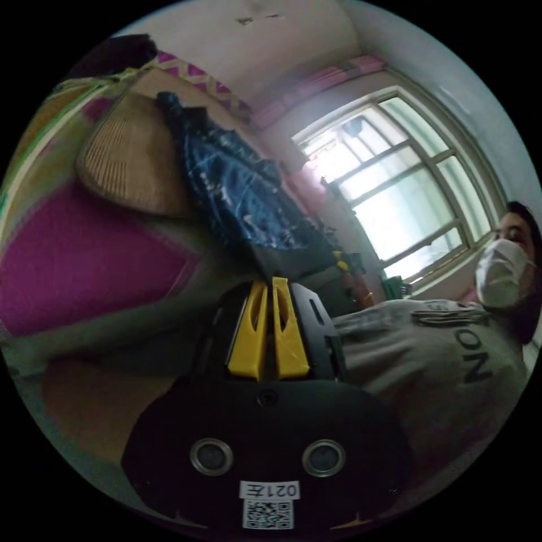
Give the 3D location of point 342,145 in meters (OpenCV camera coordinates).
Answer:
(0.874, -1.694, 1.553)

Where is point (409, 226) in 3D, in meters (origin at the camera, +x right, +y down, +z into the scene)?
(1.617, -0.598, 1.459)

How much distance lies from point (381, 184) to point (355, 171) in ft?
1.16

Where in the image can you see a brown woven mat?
(127, 163)

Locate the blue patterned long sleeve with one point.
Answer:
(237, 187)

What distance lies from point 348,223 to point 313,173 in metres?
0.73

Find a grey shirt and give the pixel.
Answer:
(452, 362)

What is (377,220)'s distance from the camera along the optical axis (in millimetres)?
1623

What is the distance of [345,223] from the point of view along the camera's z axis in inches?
66.72

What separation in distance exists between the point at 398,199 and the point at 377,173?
0.41 metres

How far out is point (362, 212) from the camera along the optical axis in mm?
1676

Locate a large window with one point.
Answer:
[407, 187]

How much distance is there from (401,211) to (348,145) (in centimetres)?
108.3

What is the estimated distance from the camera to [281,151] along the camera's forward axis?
1753 mm

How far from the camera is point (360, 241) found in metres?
1.70

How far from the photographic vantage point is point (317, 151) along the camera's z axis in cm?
168.6

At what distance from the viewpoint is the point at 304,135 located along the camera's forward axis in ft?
5.24

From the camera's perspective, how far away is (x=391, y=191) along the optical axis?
1454 millimetres
